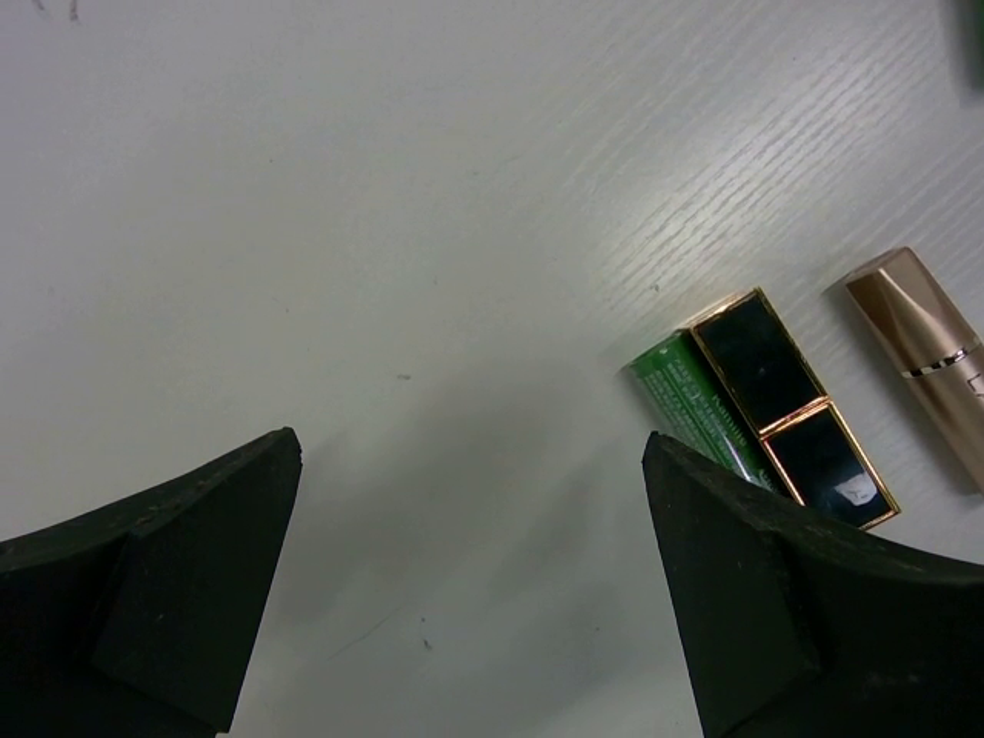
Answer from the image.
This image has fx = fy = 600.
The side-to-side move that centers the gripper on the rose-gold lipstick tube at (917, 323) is 12.3 cm right.
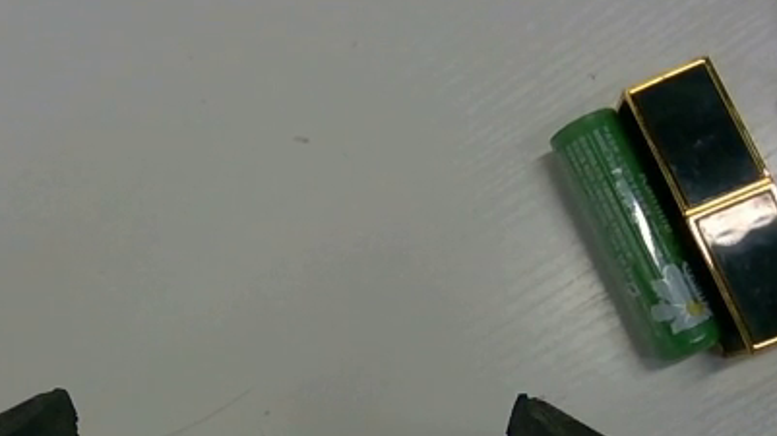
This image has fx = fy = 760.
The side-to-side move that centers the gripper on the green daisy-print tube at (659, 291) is 9.2 cm right.
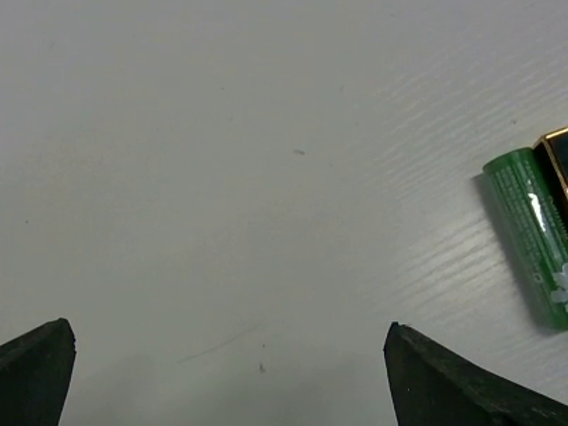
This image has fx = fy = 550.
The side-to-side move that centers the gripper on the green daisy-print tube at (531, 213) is 10.9 cm right.
